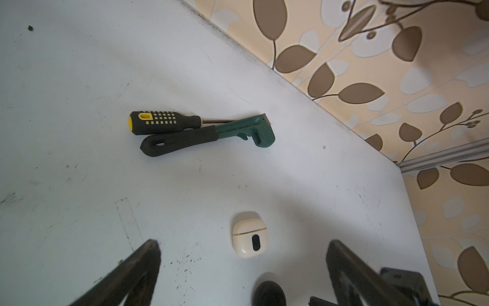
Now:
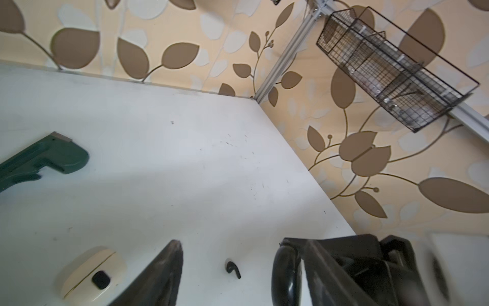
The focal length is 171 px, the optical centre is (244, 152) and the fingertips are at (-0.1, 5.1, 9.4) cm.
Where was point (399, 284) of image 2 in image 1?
out of view
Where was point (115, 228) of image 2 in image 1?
[267, 207]
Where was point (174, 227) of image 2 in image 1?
[298, 239]
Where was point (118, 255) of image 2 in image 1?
[266, 232]
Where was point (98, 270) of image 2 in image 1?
[256, 234]
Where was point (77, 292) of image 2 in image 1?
[242, 239]
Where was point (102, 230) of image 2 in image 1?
[260, 203]
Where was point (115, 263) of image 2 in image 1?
[264, 236]
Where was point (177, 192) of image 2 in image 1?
[309, 212]
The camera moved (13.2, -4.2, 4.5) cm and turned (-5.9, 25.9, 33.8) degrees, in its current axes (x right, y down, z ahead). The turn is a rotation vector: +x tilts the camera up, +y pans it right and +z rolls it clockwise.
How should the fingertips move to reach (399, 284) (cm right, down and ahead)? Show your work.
In image 1: out of view, so can't triangulate
Estimated depth ≈ 12.4 cm
Right of the camera ≈ 11.3 cm
Down from the camera ≈ 9.0 cm
From the fingertips = (right, down, depth) - fingertips = (11.3, 9.0, 12.4) - (-0.1, 5.1, 9.4) = (11.4, 3.9, 3.0) cm
Between the fingers? no
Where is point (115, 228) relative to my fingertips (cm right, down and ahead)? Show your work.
In image 1: (267, 207)
Lens distortion: small
Corrected for the turn = (267, 207) rotated by (5.9, -25.9, -33.8) degrees = (215, 190)
Parallax in x = 215 - 115 = 100 px
Pixels from centre = 215 - 244 = -29 px
Depth = (focal length × move right - pixels from centre × move ahead) / parallax = (171 × 13.2 - (-29) × 4.5) / 100 = (2257.2 - (-130.5)) / 100 = 2387.7 / 100 = 23.9 cm
Right of the camera ≈ -18.1 cm
Down from the camera ≈ 10.0 cm
From the fingertips = (right, down, depth) - fingertips = (-18.1, 10.0, 23.9) - (-0.1, 5.1, 9.4) = (-18.0, 4.9, 14.5) cm
Between the fingers? no
